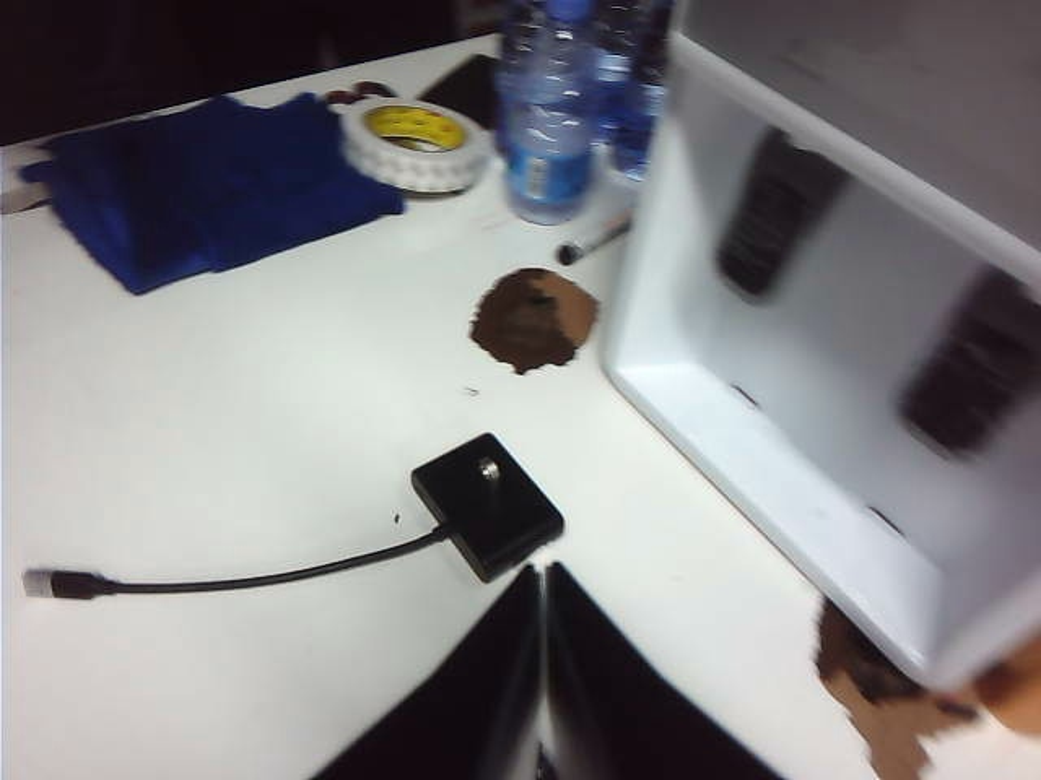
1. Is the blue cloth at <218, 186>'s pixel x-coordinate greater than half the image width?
no
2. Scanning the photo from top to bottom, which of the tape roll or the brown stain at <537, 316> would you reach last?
the brown stain
